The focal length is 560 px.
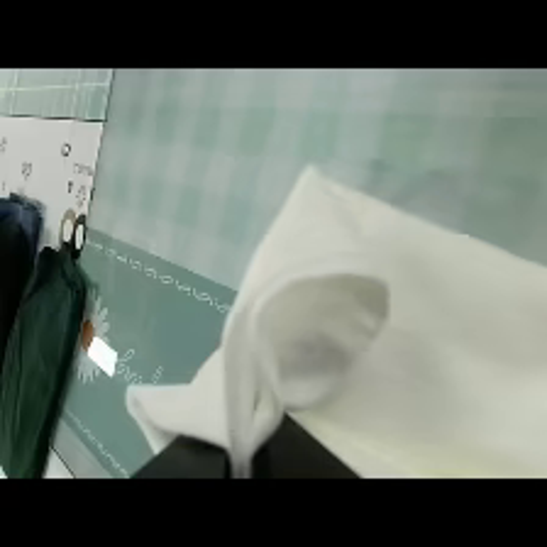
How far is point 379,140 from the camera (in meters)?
0.376

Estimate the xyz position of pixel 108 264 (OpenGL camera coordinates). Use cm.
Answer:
(-16.1, 4.9, -69.8)

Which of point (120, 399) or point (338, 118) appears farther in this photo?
point (120, 399)

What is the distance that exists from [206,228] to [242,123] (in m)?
0.102

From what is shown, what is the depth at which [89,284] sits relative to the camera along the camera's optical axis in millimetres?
743

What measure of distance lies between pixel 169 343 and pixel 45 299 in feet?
0.983

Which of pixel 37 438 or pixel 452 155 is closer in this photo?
pixel 452 155

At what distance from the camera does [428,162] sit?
0.345 meters

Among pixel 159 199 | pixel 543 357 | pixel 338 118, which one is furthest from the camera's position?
pixel 159 199

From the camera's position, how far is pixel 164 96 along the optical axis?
0.606m

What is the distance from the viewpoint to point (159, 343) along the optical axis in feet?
1.942

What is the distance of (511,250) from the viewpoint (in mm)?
301

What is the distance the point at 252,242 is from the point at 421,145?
16.9cm

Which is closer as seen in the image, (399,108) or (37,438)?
(399,108)

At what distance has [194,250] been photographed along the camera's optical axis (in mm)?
547

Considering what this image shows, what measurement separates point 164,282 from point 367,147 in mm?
278

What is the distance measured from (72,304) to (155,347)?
0.196 meters

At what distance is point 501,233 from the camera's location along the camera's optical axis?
30.4 centimetres

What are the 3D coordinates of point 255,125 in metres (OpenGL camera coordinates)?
(0.015, 0.153, -0.481)

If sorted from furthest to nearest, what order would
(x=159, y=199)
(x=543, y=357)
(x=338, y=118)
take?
(x=159, y=199) → (x=338, y=118) → (x=543, y=357)

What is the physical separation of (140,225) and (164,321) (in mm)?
123

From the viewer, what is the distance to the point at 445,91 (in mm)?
342

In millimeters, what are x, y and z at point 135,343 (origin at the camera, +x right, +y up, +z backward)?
(-116, -45, -636)
